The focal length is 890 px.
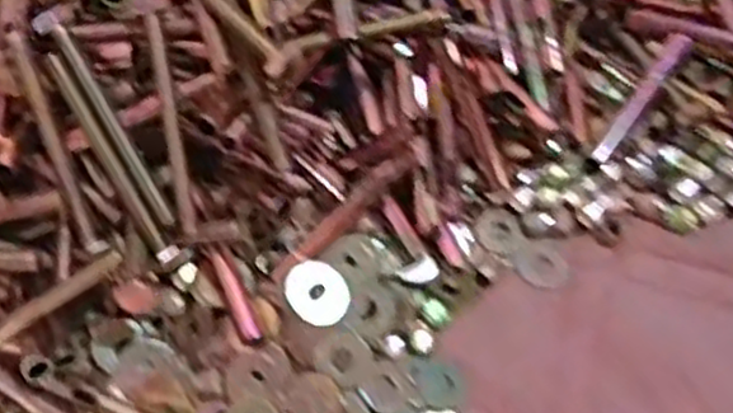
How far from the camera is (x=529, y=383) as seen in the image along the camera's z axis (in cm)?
42.2

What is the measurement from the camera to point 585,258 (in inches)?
17.54

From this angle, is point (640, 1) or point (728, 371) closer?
point (728, 371)

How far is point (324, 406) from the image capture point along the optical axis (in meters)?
0.39

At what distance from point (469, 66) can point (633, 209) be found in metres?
0.11

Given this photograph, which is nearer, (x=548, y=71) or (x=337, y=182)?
(x=337, y=182)

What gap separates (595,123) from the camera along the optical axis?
1.544 feet

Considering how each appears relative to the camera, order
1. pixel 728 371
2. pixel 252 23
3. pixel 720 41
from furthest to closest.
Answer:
1. pixel 720 41
2. pixel 728 371
3. pixel 252 23

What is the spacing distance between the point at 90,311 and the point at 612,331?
0.24 m

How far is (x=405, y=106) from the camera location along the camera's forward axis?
1.426 ft

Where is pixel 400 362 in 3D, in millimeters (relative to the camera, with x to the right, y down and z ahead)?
(15, 71, 418)

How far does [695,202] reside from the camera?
0.45 metres

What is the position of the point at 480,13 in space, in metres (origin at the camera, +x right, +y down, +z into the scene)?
(0.057, -0.097, 0.450)

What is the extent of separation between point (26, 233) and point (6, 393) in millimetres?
71

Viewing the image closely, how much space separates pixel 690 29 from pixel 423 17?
0.494ft

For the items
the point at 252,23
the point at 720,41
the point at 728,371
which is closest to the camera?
the point at 252,23

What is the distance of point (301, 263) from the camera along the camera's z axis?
40.4cm

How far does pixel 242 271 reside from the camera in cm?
41.4

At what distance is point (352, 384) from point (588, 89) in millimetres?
202

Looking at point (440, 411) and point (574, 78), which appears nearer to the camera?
point (440, 411)

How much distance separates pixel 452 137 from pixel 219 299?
137mm

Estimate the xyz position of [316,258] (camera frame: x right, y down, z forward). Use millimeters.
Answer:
(-23, 23, 412)

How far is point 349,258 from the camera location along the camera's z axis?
41.4cm
